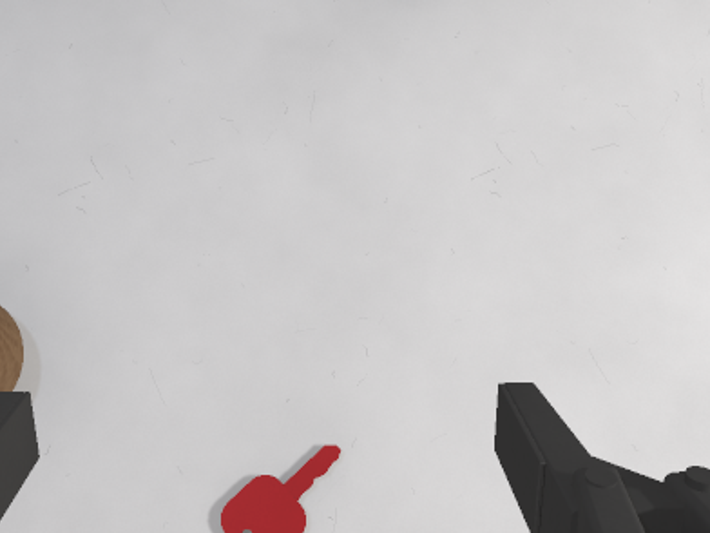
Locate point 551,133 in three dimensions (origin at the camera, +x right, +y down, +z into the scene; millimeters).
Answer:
(80, -54, 302)

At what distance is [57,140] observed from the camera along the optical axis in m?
0.287

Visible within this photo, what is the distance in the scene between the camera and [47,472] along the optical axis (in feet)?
0.831

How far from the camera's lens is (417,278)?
0.924 ft

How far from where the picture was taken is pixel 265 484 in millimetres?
254

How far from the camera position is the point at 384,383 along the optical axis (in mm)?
270

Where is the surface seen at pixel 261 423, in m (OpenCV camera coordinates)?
(-0.034, 0.056, 0.263)

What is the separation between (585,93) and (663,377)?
0.119m

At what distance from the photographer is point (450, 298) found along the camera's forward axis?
280 mm

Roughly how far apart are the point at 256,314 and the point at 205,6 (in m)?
0.136

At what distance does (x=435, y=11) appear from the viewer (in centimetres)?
31.4

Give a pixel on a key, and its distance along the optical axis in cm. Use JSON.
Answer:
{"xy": [272, 510], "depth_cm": 25.2}

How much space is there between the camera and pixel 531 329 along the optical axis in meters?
0.279
